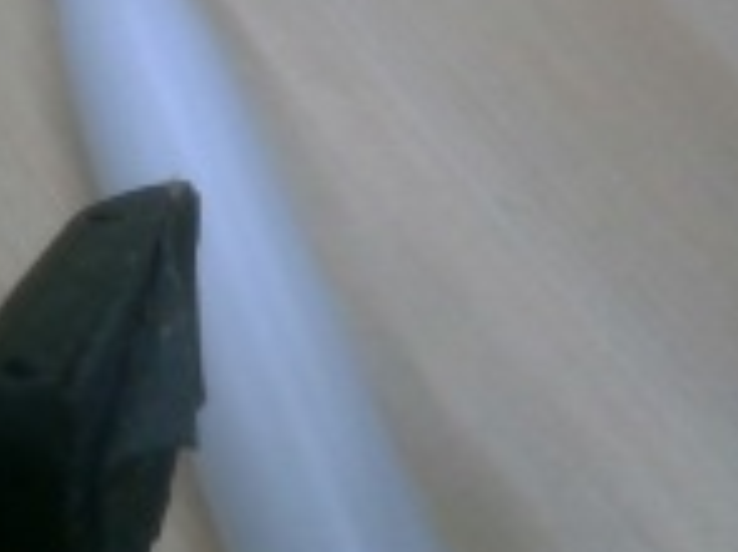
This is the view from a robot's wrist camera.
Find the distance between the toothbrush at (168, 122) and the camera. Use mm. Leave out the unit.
160

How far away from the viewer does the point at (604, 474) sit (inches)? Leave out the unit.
6.5

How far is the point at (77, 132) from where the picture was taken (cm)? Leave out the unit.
17.2

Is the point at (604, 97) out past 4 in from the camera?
yes

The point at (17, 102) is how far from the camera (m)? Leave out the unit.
0.172

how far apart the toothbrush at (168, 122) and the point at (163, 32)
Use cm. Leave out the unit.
1.6

